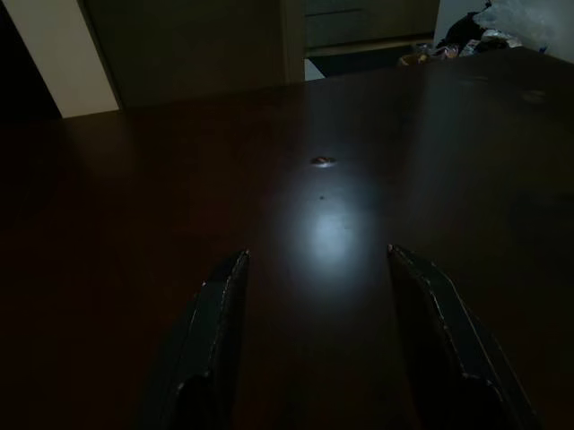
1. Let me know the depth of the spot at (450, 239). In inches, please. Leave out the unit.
11.6
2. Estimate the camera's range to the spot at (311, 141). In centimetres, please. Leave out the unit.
45.0
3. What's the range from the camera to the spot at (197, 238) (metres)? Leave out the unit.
0.325
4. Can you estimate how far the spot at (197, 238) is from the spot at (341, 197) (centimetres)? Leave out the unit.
14.1
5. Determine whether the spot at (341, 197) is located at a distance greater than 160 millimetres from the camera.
yep
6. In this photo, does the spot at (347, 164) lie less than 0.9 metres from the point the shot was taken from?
yep
